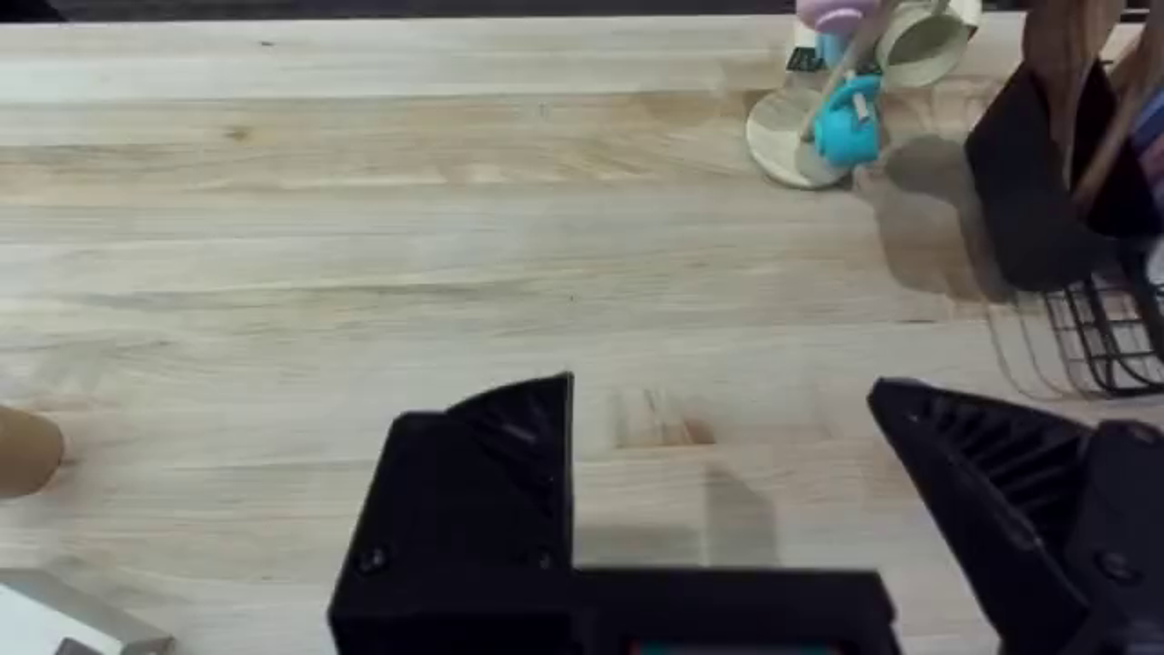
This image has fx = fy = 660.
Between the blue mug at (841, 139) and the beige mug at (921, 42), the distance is 81 mm.
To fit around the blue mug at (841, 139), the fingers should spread 45 mm.
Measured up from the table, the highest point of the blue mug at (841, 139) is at 108 mm.
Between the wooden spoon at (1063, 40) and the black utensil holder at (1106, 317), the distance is 250 mm.
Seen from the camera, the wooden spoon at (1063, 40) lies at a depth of 397 mm.
